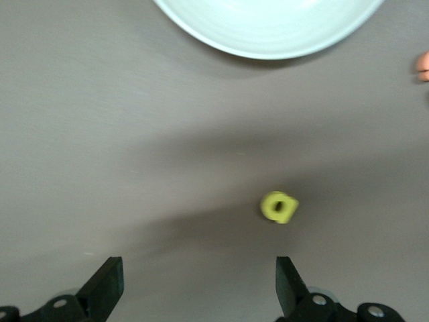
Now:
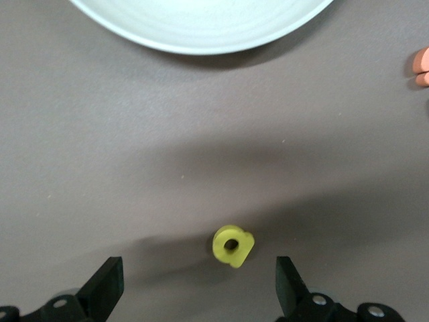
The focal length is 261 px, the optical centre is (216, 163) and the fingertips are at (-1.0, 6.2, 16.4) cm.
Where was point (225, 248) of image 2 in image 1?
[273, 209]
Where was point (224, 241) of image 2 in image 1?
[272, 203]
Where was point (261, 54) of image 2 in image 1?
[305, 57]
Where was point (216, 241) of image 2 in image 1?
[264, 204]
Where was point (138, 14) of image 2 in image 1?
[206, 21]
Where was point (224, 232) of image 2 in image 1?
[271, 196]
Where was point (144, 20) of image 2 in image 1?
[211, 26]
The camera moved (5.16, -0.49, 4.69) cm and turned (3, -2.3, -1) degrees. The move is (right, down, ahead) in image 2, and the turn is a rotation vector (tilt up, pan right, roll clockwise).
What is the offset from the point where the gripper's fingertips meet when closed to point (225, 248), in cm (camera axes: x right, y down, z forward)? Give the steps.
In image 1: (273, 209)
Lens distortion: small
Corrected for the turn = (273, 209) rotated by (-3, 2.3, 1) degrees = (284, 225)
Parallax in x = 284 − 225 = 59 px
Pixels from centre = 284 − 216 = 68 px
Depth = (focal length × move right − pixels from centre × move ahead) / parallax = (261 × 5.16 − 68 × 4.69) / 59 = (1346.76 − 318.92) / 59 = 1027.84 / 59 = 17.4 cm
Right of the camera = (x − centre x) × depth / focal length = (225 − 216) × 17.4 / 261 = 0.6 cm
Down from the camera = (y − centre y) × depth / focal length = (248 − 163) × 17.4 / 261 = 5.7 cm
From the fingertips = (right, down, depth) − fingertips = (0.6, 5.7, 17.4) − (-1.0, 6.2, 16.4) = (1.6, -0.5, 1.0) cm
Would closing now pinch that exact spot? maybe
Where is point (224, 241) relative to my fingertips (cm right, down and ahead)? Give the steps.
In image 1: (272, 203)
Lens distortion: small
Corrected for the turn = (272, 203) rotated by (-3, 2.3, 1) degrees = (283, 219)
Parallax in x = 283 − 224 = 59 px
Pixels from centre = 283 − 216 = 67 px
Depth = (focal length × move right − pixels from centre × move ahead) / parallax = (261 × 5.16 − 67 × 4.69) / 59 = (1346.76 − 314.23) / 59 = 1032.53 / 59 = 17.5 cm
Right of the camera = (x − centre x) × depth / focal length = (224 − 216) × 17.5 / 261 = 0.5 cm
Down from the camera = (y − centre y) × depth / focal length = (241 − 163) × 17.5 / 261 = 5.2 cm
From the fingertips = (right, down, depth) − fingertips = (0.5, 5.2, 17.5) − (-1.0, 6.2, 16.4) = (1.5, -1.0, 1.1) cm
Would closing now pinch that exact spot? maybe
